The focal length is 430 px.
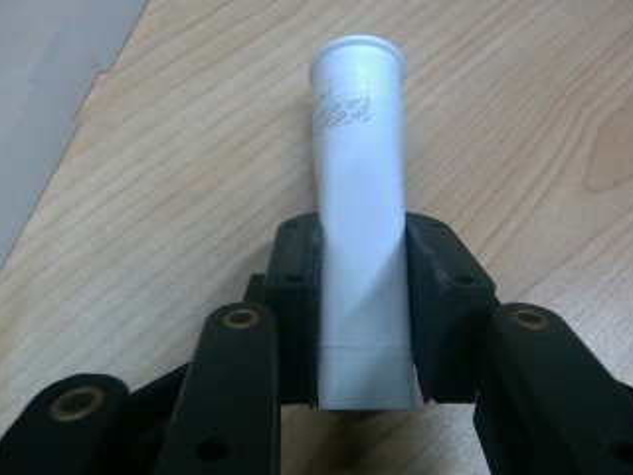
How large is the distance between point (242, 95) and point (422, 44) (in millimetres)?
62

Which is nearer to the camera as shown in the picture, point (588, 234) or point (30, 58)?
point (588, 234)

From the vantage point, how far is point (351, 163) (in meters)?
0.092

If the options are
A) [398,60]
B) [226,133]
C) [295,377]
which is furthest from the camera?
[226,133]

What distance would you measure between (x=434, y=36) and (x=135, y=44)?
3.91 inches

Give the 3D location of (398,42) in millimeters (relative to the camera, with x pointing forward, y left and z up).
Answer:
(143, -27, 65)

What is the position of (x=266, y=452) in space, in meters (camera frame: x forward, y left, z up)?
(0.048, 0.006, -0.024)

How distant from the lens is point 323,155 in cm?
9.6

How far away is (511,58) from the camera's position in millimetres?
140

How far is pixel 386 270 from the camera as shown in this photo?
8.9 centimetres

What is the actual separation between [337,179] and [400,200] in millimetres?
15

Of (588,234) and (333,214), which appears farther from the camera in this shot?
(588,234)

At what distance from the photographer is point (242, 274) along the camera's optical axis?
11.2 cm

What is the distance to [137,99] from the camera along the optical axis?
5.24 inches

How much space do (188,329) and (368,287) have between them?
48mm

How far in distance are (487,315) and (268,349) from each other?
3.7 centimetres

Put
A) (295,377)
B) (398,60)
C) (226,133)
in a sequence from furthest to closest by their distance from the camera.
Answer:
(226,133) → (398,60) → (295,377)

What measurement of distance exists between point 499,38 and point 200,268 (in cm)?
12.2

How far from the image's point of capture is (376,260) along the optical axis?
89 mm

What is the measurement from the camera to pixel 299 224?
93 mm

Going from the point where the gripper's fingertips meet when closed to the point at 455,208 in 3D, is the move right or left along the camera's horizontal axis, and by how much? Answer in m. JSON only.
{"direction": "right", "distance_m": 0.028}

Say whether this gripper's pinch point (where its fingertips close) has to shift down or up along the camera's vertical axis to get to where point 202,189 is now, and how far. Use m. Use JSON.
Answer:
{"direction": "up", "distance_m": 0.021}

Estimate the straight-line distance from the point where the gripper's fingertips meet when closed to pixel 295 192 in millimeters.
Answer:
27

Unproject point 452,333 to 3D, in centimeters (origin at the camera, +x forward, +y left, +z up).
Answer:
(7.4, -2.3, -1.7)

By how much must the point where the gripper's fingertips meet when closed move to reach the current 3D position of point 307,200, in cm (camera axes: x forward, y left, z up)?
(0.7, 1.3, 1.8)

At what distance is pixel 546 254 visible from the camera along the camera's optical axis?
0.374 ft

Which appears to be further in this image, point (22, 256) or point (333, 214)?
point (22, 256)
